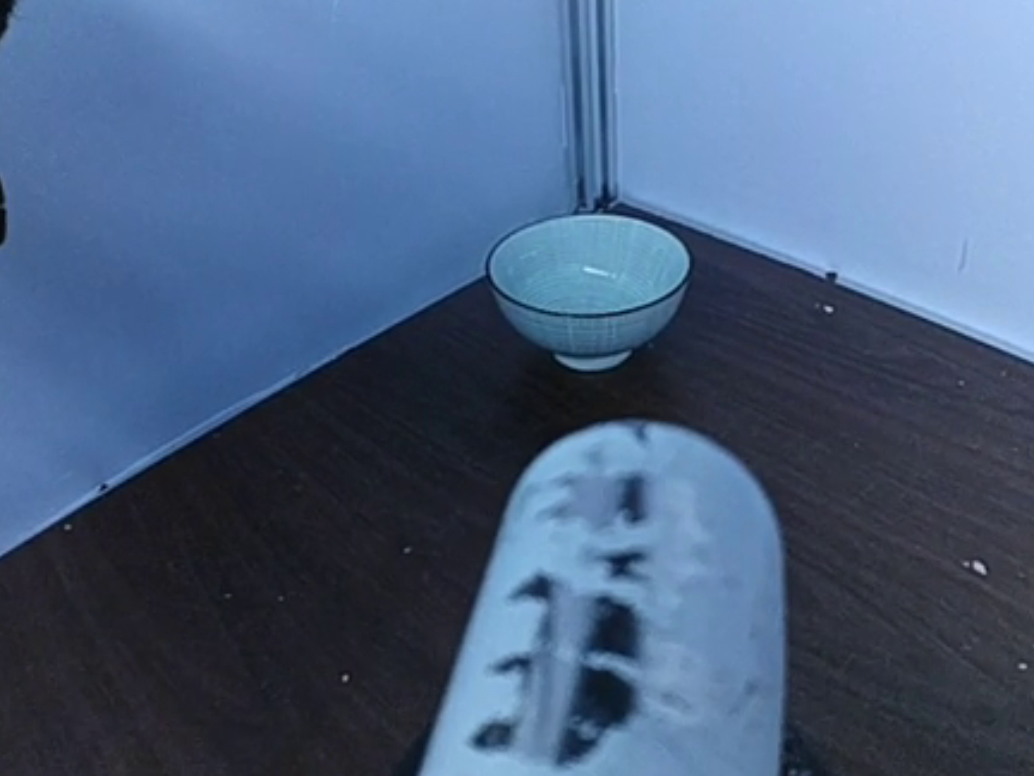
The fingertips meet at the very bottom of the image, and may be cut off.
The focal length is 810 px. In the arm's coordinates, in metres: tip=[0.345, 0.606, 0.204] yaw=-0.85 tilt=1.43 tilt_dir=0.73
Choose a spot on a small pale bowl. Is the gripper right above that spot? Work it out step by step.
Small pale bowl: pixel (590, 288)
Spot straight below the gripper: (611, 756)
Gap right in the picture ≈ -0.016 m
Gap up in the picture ≈ 0.361 m
Picture right, in the arm's axes = (cos(yaw), sin(yaw)) = (cos(-0.85), sin(-0.85)) = (0.660, -0.751)
Picture up, in the arm's axes = (-sin(yaw), cos(yaw)) = (0.751, 0.660)
Move = gap right × picture right + gap up × picture up = -0.016 × (0.660, -0.751) + 0.361 × (0.751, 0.660) = (0.261, 0.250) m
New position = tip + move = (0.345, 0.606) + (0.261, 0.250) = (0.606, 0.856) m
Distance to move = √(0.261² + 0.250²) = 0.361 m
Lined up (within 0.02 m)? 0.361 ≥ 0.02, so no
